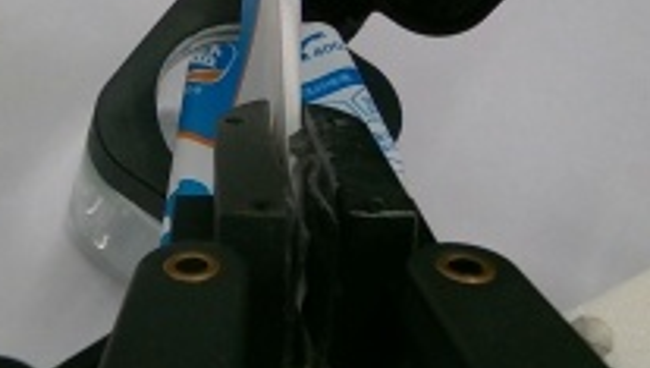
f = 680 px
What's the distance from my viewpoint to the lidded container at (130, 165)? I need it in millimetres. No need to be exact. 159
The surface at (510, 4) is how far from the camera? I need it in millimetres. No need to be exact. 368
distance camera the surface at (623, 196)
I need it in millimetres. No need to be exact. 345
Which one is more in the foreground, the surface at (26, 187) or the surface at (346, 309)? surface at (346, 309)
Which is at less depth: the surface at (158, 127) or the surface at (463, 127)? surface at (158, 127)
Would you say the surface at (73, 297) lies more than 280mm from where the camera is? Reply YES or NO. NO
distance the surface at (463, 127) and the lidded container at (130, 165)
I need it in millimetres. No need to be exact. 195
